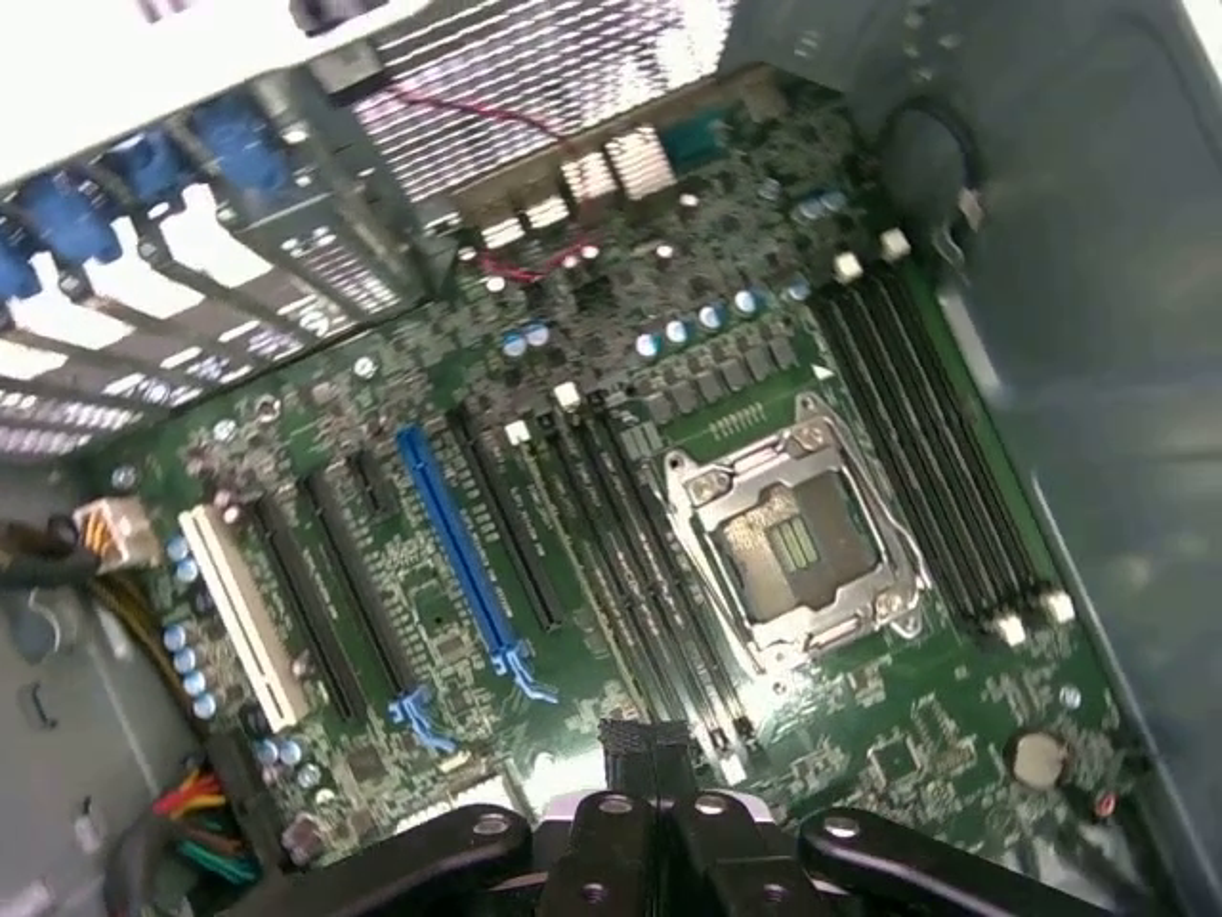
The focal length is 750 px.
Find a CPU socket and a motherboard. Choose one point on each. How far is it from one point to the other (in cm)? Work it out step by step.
CPU socket: at (795, 539), depth ≈ 29.1 cm
Motherboard: at (684, 476), depth ≈ 29.0 cm
Difference in the image plane ≈ 4.9 cm
Depth difference = 29.1 - 29.0 = 0.1 cm
Total distance = sqrt(difference in the image plane^2 + depth difference^2) = sqrt(4.9^2 + 0.1^2) = 4.9 cm
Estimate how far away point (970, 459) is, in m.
0.292
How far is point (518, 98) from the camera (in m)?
0.218
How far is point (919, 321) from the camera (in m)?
0.292
